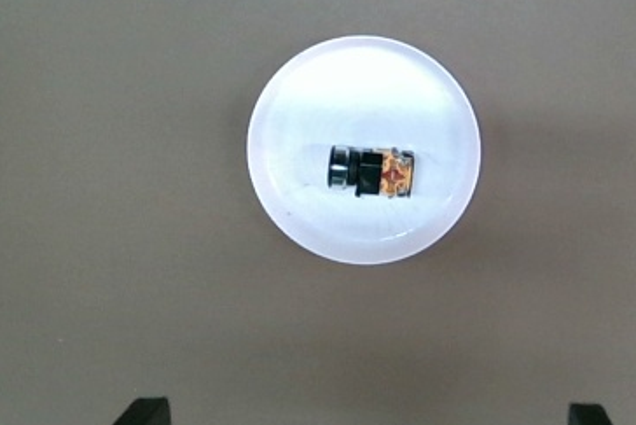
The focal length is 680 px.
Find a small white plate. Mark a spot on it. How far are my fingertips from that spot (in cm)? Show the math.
Where the fingertips would meet: pixel (375, 420), depth ≈ 16.4 cm
Small white plate: pixel (352, 91), depth ≈ 54.1 cm
Forward = object depth - fingertip depth = 54.1 - 16.4 = 37.7 cm
Right of the fingertips ≈ -4.3 cm
Down from the fingertips ≈ -12.5 cm
Total distance = √(forward² + right² + down²) = √(37.7² + (-4.3)² + (-12.5)²) = 40.0 cm
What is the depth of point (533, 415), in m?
0.611
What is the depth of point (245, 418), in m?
0.610
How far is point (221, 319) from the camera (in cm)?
58.8
